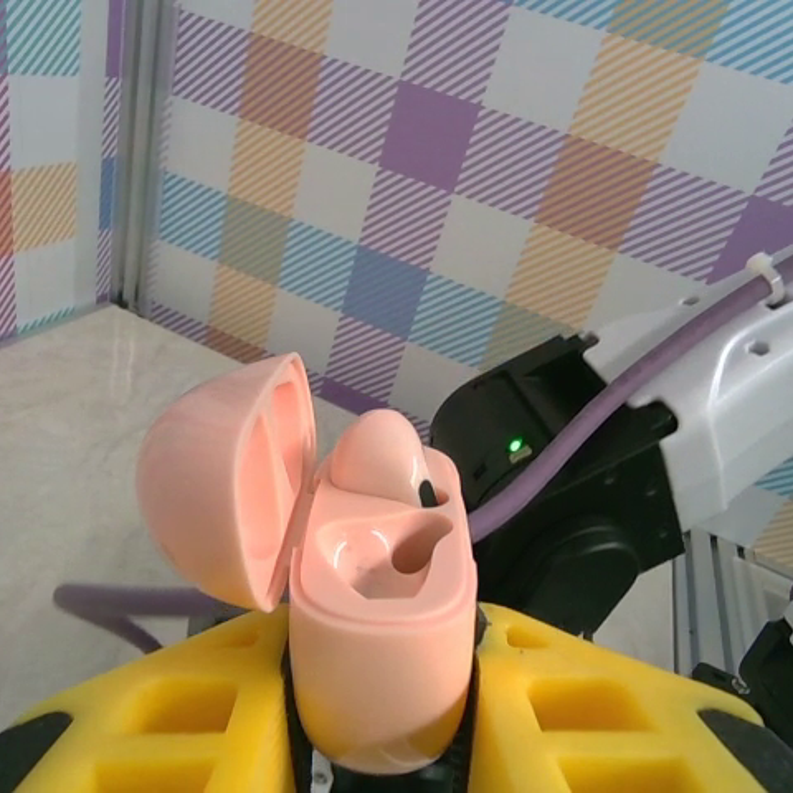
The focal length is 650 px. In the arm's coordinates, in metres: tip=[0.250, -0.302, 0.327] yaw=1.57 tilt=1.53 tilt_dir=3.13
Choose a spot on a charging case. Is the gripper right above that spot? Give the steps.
Charging case: at (372, 636)
Going straight down, the gripper lands at: (382, 644)
Gap right in the image ≈ -0.007 m
Gap up in the image ≈ -0.021 m
Image right, in the arm's axes = (cos(yaw), sin(yaw)) = (cos(1.57), sin(1.57)) = (0.001, 1.000)
Image up, in the arm's axes = (-sin(yaw), cos(yaw)) = (-1.000, 0.001)
Move = gap right × image right + gap up × image up = -0.007 × (0.001, 1.000) + (-0.021) × (-1.000, 0.001) = (0.021, -0.007) m
Target = tip + move = (0.250, -0.302) + (0.021, -0.007) = (0.271, -0.309) m
Length of the move = √(0.021² + (-0.007)²) = 0.022 m
Lined up (within 0.02 m)? 0.022 ≥ 0.02, so no
